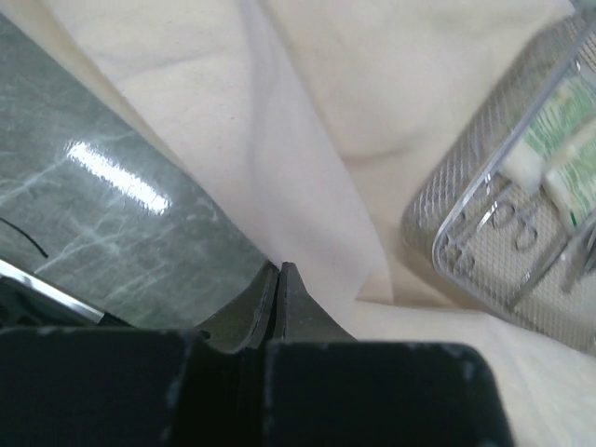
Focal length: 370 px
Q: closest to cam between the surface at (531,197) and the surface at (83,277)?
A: the surface at (83,277)
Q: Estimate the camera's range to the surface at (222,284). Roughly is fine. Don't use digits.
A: thirty-two centimetres
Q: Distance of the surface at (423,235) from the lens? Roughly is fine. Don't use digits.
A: thirty-one centimetres
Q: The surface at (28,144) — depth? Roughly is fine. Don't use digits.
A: twenty-six centimetres
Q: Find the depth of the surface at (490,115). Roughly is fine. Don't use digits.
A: thirty-two centimetres
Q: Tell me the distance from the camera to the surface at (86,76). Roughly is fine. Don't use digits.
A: twenty-six centimetres
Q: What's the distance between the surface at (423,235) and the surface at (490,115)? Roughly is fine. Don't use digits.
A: twelve centimetres
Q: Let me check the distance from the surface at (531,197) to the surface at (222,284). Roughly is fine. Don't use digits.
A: thirty-two centimetres
